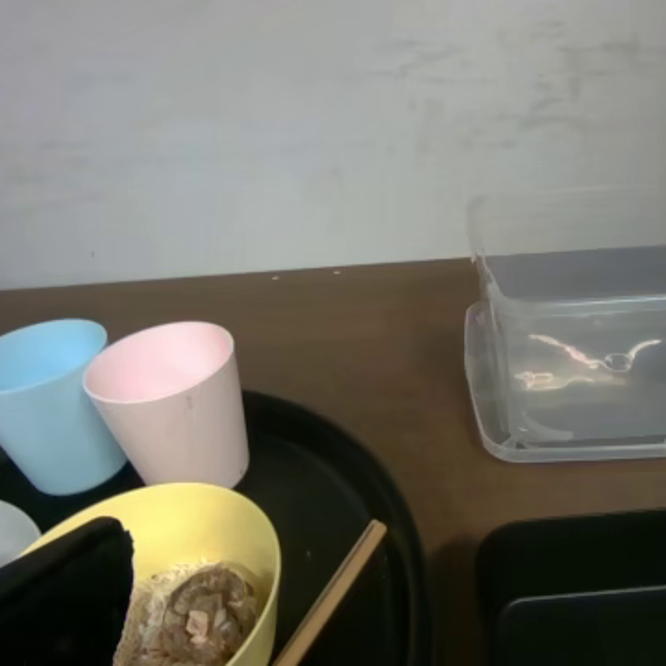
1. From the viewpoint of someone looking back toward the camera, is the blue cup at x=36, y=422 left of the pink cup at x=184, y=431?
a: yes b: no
b
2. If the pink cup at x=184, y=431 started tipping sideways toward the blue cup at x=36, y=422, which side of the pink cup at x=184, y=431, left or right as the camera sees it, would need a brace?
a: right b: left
b
